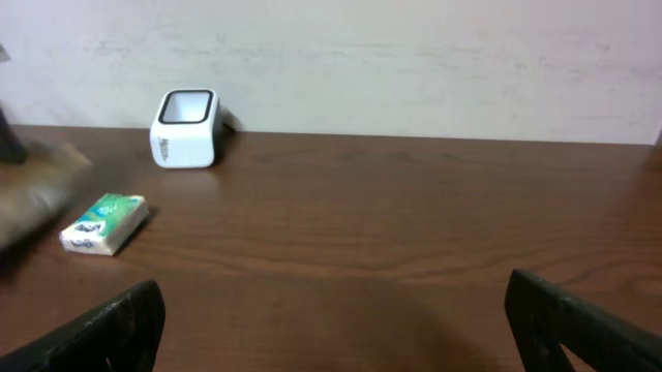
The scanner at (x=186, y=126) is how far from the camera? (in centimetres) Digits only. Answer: 46.9
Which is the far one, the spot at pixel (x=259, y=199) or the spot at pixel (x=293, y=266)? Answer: spot at pixel (x=259, y=199)
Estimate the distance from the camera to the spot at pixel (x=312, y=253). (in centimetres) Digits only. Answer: 34.4
